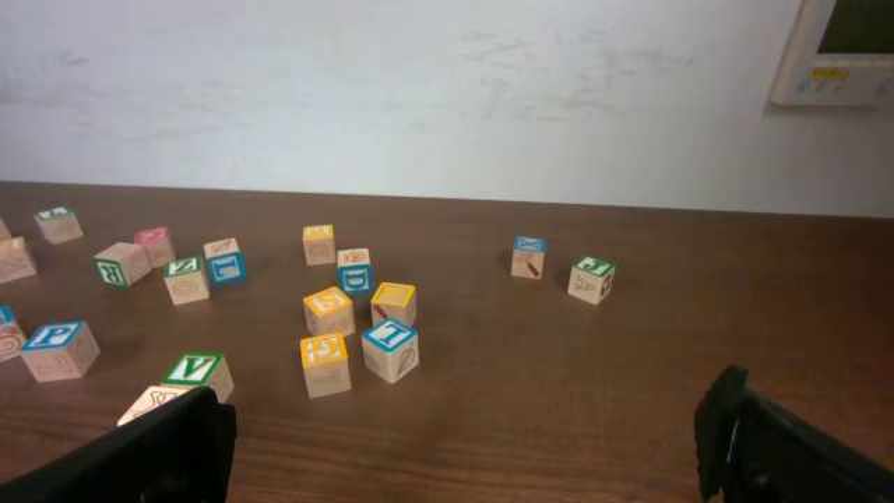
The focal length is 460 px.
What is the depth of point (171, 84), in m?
0.59
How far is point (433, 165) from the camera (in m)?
0.61
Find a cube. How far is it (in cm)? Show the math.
Position in the image: (60, 351)
Endpoints: (57, 323), (63, 378)
Apparent span = √((63 − 57)² + (378 − 323)²) = 55 px
Real span ≈ 4.2 cm
Distance from the camera = focal length × real span / apparent span = 460 × 4.2 / 55 = 35.1 cm
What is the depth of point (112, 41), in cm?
57.0
